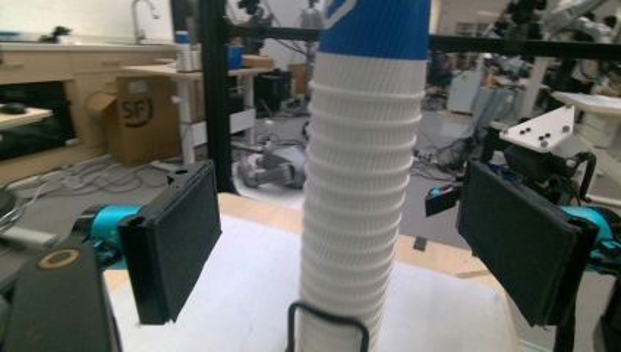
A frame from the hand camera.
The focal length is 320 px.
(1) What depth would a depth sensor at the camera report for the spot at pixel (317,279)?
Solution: 0.25m
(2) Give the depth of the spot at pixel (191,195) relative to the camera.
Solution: 0.08m
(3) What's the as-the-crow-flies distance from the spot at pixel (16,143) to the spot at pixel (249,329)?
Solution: 2.50m
